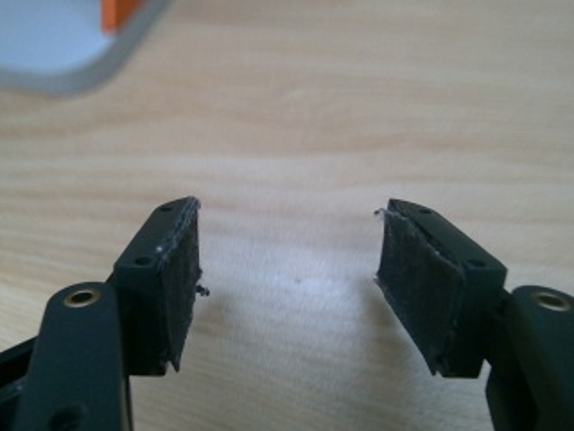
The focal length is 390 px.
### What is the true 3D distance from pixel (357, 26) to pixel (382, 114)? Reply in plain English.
A string stretched from pixel (357, 26) to pixel (382, 114) would measure 5.7 cm.

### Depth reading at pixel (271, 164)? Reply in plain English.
Pixel (271, 164) is at a depth of 14.1 cm.

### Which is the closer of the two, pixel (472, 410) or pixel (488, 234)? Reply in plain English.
Of pixel (472, 410) and pixel (488, 234), the camera is closer to pixel (472, 410).

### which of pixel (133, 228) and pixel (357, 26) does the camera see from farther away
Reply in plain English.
Given pixel (133, 228) and pixel (357, 26), the farther one from the lens is pixel (357, 26).

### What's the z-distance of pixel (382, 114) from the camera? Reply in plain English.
The z-distance from the camera to pixel (382, 114) is 15.3 cm.

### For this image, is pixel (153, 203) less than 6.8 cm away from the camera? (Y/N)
N.

